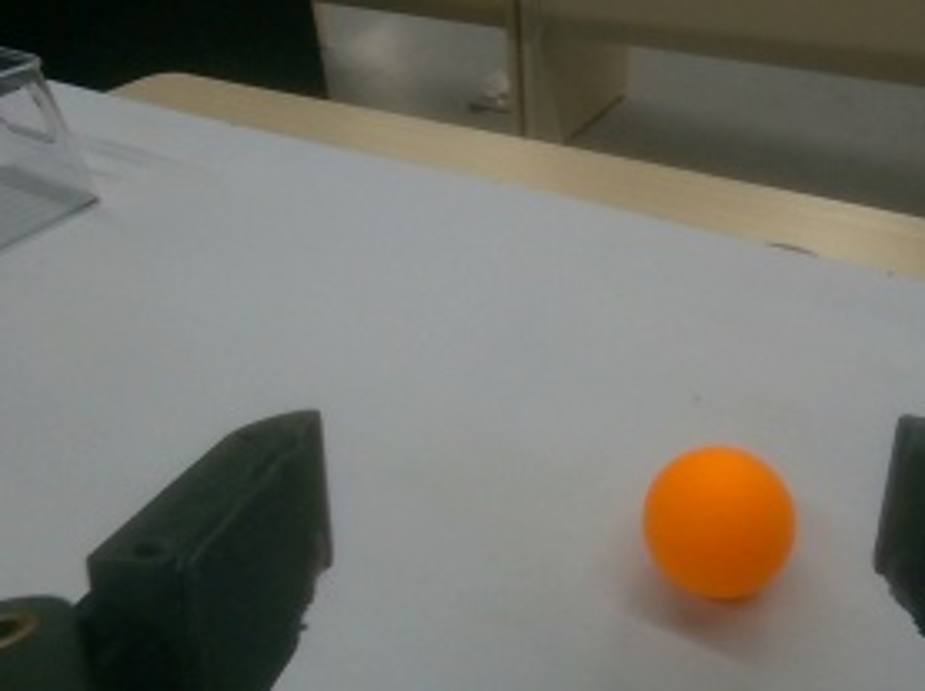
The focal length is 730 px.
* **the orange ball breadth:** 37 millimeters.
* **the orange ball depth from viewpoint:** 184 millimeters.
